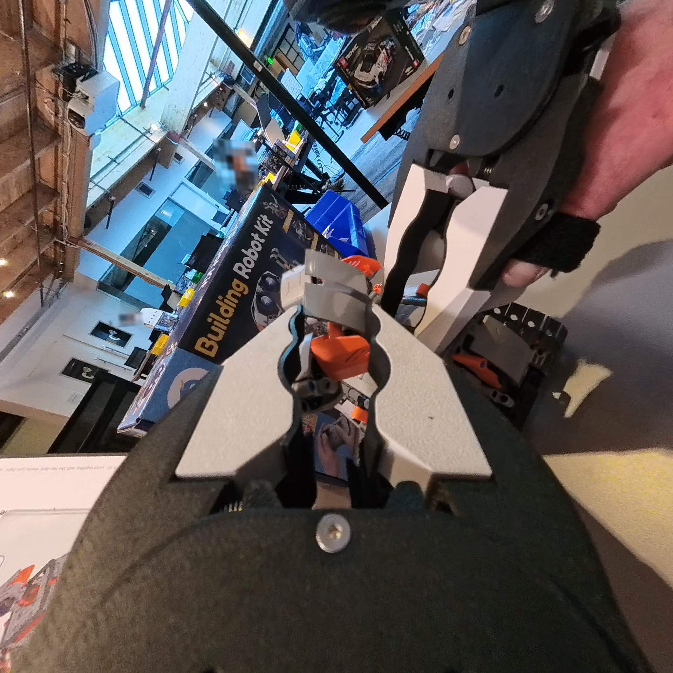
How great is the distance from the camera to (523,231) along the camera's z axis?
10.7cm

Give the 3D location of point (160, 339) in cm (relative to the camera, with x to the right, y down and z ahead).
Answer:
(-246.4, 4.6, 394.1)

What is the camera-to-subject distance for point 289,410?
0.08 meters

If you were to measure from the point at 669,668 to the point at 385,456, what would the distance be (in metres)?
0.20

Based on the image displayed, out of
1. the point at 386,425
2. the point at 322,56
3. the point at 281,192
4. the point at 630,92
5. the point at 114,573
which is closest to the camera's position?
the point at 114,573

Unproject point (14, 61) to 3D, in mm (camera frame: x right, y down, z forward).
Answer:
(-3359, -2866, 2946)

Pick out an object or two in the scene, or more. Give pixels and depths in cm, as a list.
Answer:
- dark kit box (233,313): 27.6 cm
- grey-and-orange brick robot model (337,349): 13.8 cm

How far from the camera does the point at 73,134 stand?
12.356ft

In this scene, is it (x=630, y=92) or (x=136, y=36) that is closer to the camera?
(x=630, y=92)

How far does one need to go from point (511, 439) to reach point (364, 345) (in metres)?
0.08

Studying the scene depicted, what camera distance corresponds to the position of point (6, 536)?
211mm

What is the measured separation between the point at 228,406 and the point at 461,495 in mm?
61

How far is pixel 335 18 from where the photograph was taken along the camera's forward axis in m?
0.09

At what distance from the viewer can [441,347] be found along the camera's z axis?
15.9cm

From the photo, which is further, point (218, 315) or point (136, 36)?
point (136, 36)

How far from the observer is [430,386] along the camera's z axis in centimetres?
8.5

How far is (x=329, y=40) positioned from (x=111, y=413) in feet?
20.12

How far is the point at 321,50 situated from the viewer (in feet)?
14.90
